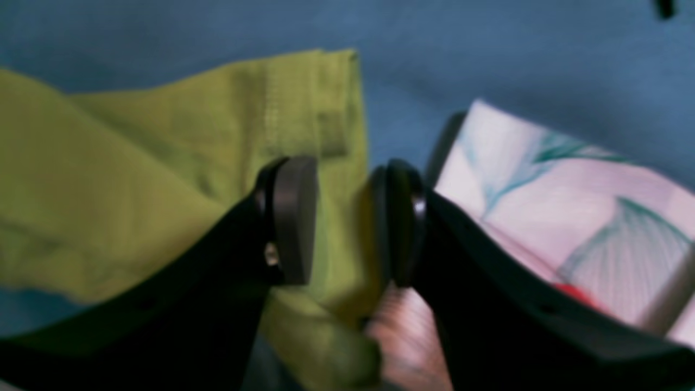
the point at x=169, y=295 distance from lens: 2.3 inches.
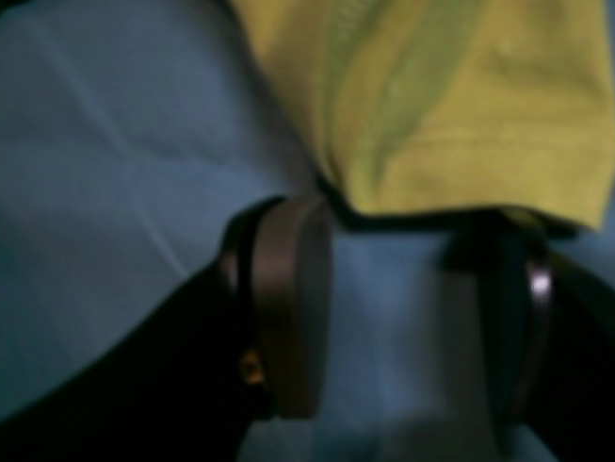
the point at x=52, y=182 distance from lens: 7.5 inches.
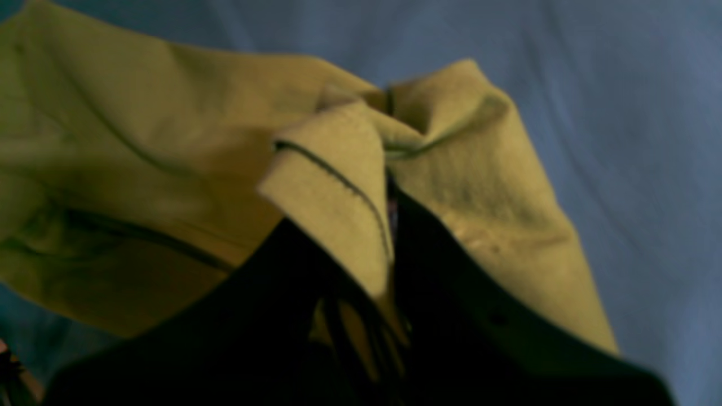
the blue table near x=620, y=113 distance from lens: 5.6 inches.
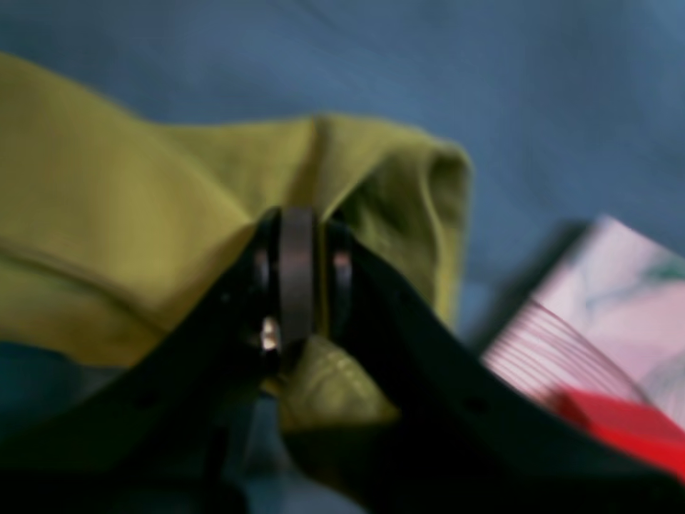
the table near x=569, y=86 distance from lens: 5.6 inches.
